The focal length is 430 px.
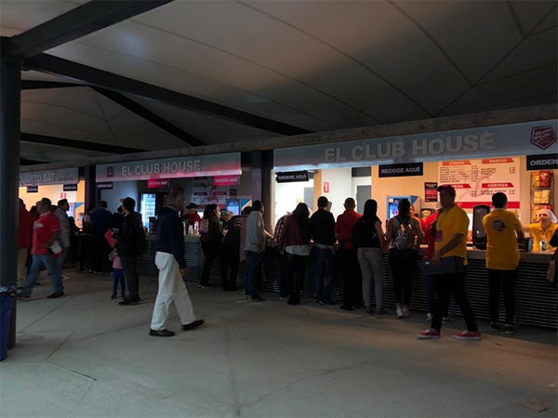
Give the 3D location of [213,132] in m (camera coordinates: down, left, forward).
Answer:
(-1.90, 1.62, 10.74)

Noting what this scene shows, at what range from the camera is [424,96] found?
7223mm

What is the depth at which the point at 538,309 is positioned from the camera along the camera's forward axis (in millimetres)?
5500

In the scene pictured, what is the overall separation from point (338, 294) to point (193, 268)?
11.4 ft

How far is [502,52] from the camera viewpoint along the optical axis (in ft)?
18.2

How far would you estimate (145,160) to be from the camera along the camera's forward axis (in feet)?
33.0

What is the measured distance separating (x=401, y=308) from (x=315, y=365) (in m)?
2.39

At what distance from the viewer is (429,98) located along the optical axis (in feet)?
24.1

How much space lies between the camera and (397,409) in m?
3.21

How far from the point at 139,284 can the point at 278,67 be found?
5261 mm

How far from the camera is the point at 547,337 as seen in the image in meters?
5.11

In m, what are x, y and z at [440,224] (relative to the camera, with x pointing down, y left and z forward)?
(0.18, -1.85, 4.99)

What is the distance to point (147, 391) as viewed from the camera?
3514 mm

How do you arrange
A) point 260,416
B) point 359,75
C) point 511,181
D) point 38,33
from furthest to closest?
point 511,181 > point 359,75 > point 38,33 > point 260,416

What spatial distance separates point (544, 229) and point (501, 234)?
191 cm

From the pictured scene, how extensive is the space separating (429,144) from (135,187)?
1177 centimetres

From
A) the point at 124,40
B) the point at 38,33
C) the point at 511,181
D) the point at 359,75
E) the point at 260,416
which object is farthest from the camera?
the point at 511,181

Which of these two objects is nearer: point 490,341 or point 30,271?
point 490,341

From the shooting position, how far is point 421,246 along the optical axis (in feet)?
21.9

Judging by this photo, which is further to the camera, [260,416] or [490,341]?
[490,341]

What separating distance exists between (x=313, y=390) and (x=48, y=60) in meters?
4.94

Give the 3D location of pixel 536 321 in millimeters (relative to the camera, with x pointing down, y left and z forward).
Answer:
(1433, -3260, 5512)

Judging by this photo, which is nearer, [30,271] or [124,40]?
[124,40]
